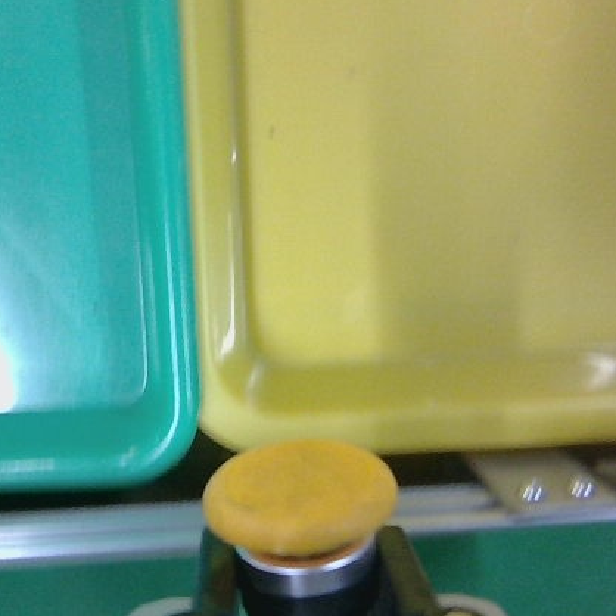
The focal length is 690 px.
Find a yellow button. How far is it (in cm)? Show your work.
Position in the image: (302, 497)
Endpoints: (204, 498), (395, 498)
Size in the image = 395 - 204 = 191 px
Physical size ~ 3.9 cm
Distance from the camera = focal length * physical size / size in the image = 690 * 3.9 / 191 = 14.1 cm
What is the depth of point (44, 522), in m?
0.21
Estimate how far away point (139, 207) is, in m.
0.24
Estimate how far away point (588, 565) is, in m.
0.20
